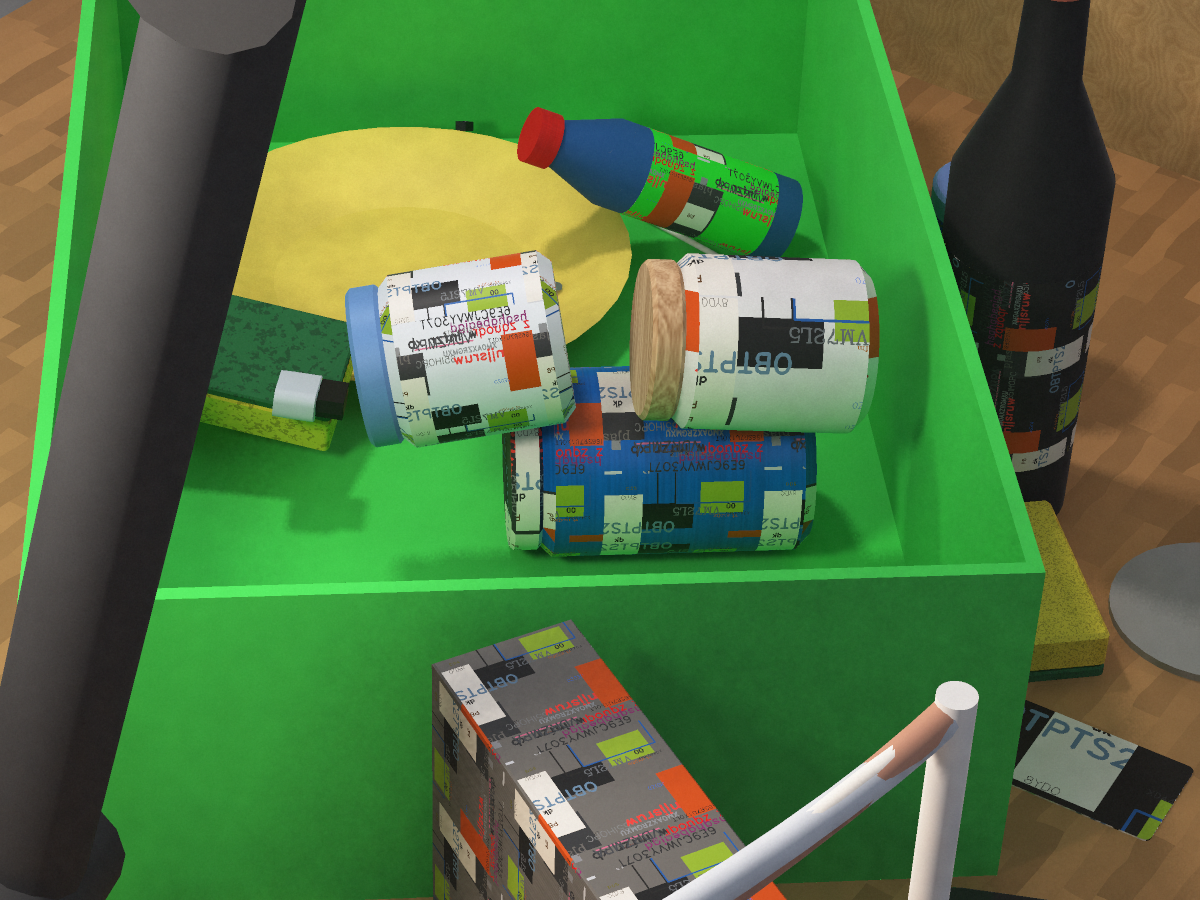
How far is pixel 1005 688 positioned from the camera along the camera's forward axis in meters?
1.214

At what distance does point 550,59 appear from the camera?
1.700 meters

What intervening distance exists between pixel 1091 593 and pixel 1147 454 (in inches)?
4.63

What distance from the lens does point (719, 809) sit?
1.243 m

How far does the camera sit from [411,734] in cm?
120.2

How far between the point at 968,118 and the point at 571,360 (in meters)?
0.346

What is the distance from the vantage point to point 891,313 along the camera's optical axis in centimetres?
145.8

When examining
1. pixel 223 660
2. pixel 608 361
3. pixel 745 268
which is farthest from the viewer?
pixel 608 361

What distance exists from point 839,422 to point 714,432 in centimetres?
6.7

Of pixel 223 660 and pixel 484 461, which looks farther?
pixel 484 461

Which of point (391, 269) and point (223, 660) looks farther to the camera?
point (391, 269)

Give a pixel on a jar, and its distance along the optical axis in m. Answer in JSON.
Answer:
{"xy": [754, 343], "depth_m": 1.318}

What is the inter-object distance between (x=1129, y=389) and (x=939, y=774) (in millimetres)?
701

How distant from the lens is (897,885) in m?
1.275

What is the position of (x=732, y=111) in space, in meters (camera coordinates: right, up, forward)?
(0.077, 0.196, 1.731)

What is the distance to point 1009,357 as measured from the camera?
1.396 metres

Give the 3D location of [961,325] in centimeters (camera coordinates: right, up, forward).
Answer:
(15.8, 5.4, 130.8)

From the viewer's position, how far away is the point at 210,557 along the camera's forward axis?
1.426 meters
